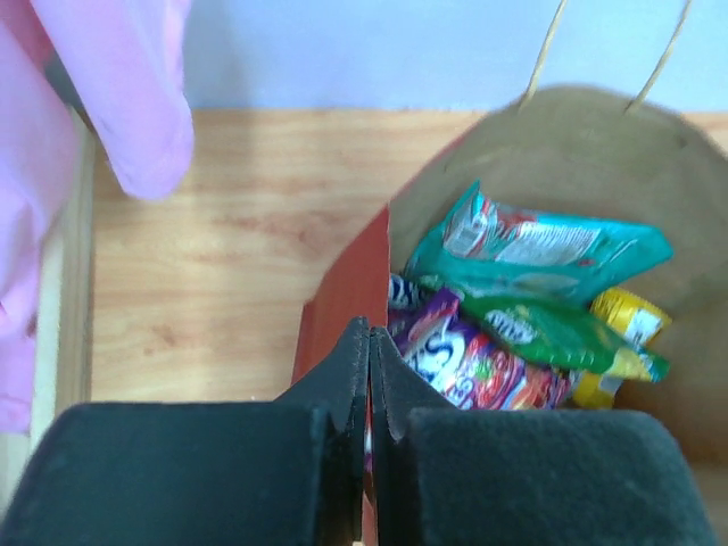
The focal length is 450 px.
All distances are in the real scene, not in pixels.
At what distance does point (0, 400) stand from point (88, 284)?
112 millimetres

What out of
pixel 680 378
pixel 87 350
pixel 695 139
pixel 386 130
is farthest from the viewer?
pixel 386 130

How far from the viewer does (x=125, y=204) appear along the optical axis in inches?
16.90

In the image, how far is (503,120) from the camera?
26.3cm

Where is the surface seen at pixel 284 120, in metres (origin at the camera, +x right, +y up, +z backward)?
(-0.095, 0.174, -0.491)

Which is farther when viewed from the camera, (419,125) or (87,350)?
(419,125)

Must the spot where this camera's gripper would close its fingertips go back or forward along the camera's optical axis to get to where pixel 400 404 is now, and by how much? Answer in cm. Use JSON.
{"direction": "back", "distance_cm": 6.8}

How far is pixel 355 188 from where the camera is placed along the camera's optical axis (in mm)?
487

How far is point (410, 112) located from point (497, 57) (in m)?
0.114

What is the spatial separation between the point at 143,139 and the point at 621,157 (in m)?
0.290

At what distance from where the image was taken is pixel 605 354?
0.305 meters

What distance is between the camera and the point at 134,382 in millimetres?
389

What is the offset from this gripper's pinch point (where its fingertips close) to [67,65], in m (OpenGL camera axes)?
(-0.136, 0.114, -0.048)

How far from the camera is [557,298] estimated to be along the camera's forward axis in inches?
13.87

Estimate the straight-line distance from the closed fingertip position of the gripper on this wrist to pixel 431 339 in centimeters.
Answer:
13.1

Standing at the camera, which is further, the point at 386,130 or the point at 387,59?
the point at 386,130

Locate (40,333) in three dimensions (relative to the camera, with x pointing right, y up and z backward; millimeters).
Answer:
(-254, -44, -337)

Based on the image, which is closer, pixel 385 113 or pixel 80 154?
pixel 80 154

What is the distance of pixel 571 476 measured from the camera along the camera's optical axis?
0.031m

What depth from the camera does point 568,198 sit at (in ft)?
1.047

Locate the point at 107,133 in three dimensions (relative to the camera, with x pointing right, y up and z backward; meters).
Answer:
(-0.135, 0.073, -0.225)

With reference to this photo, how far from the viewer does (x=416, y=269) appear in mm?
334

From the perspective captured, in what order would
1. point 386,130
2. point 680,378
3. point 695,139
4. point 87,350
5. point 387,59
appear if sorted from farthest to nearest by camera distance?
1. point 386,130
2. point 387,59
3. point 87,350
4. point 680,378
5. point 695,139

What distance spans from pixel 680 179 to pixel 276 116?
38.5 centimetres

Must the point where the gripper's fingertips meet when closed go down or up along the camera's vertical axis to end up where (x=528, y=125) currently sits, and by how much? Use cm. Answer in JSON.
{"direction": "up", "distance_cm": 11.2}

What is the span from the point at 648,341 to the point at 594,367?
0.086 meters

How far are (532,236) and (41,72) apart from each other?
0.305 meters
